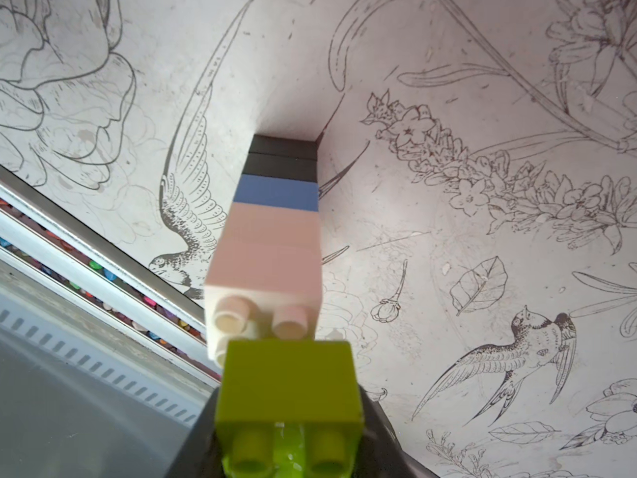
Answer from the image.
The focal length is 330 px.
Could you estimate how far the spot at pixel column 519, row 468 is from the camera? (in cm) 37.9 cm
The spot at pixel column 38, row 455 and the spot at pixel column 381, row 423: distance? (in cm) 47.8 cm
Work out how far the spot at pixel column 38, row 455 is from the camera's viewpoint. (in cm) 36.4 cm
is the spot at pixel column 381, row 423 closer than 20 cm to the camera yes
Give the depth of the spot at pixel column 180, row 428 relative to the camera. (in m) 0.329 m
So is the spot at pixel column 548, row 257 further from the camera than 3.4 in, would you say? yes
